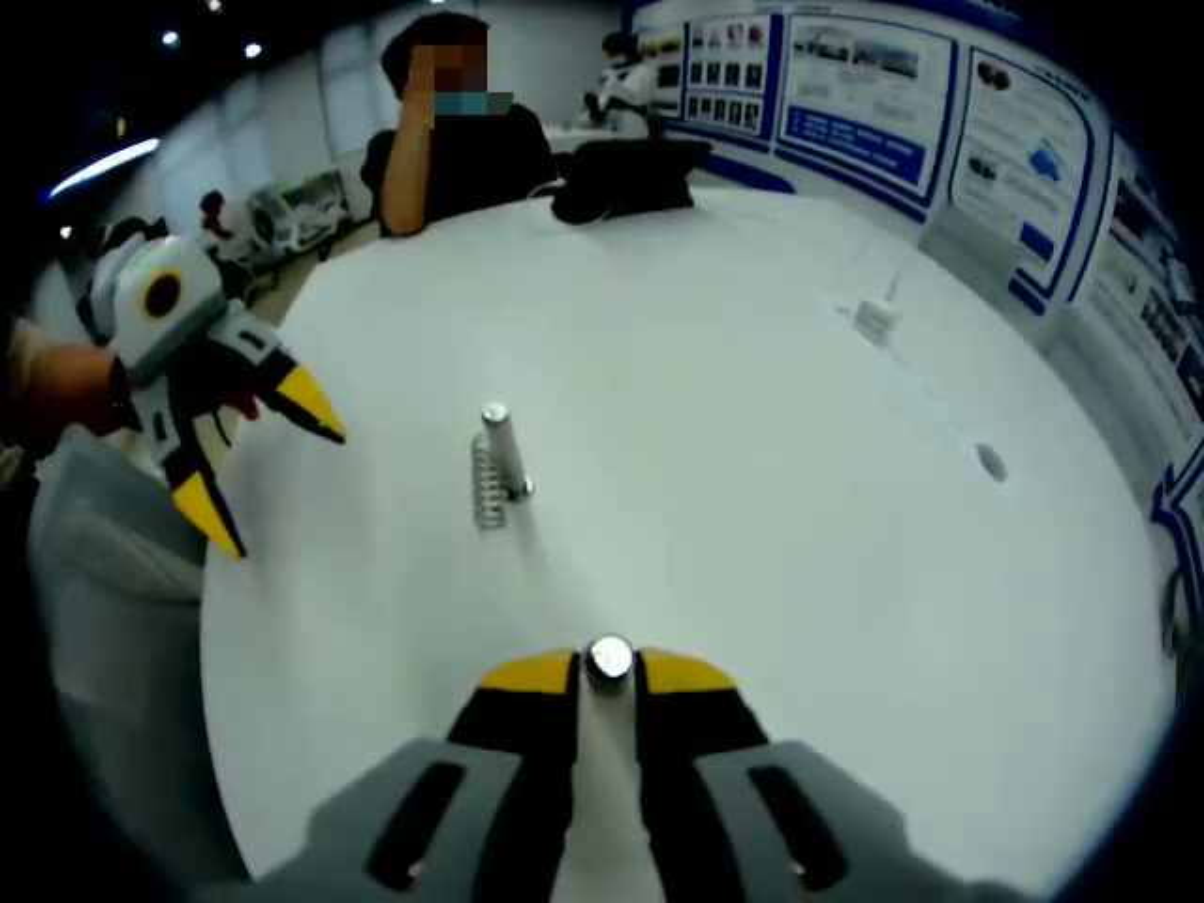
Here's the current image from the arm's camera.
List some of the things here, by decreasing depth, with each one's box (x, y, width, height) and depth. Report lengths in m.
black bag: [551, 139, 160, 85], 0.420 m
metal spring: [470, 431, 36, 100], 0.194 m

